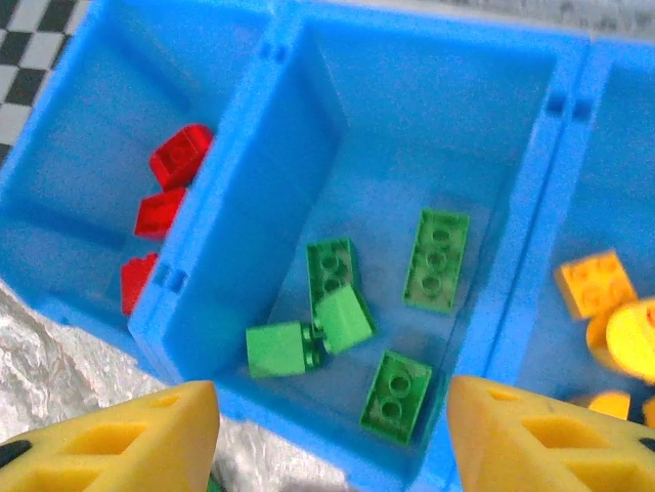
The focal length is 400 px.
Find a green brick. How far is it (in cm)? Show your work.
Position in the image: (433, 276)
Edges: (426, 307), (447, 213)
Apparent span = sqrt((447 - 426)^2 + (307 - 213)^2) = 96 px
Actual span: about 6.3 cm
Distance = focal length * actual span / apparent span = 400 * 6.3 / 96 = 26.2 cm
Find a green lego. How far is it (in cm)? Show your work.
Position in the image: (399, 388)
Edges: (383, 435), (408, 358)
Apparent span = sqrt((408 - 383)^2 + (435 - 358)^2) = 81 px
Actual span: about 4.8 cm
Distance = focal length * actual span / apparent span = 400 * 4.8 / 81 = 23.7 cm
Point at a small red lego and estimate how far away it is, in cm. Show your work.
Position in the image: (176, 161)
Edges: (157, 179), (211, 134)
Apparent span = sqrt((211 - 157)^2 + (179 - 134)^2) = 70 px
Actual span: about 5.8 cm
Distance = focal length * actual span / apparent span = 400 * 5.8 / 70 = 33.1 cm
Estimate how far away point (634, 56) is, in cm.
17.1
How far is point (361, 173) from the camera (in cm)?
30.8
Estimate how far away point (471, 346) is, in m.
0.161
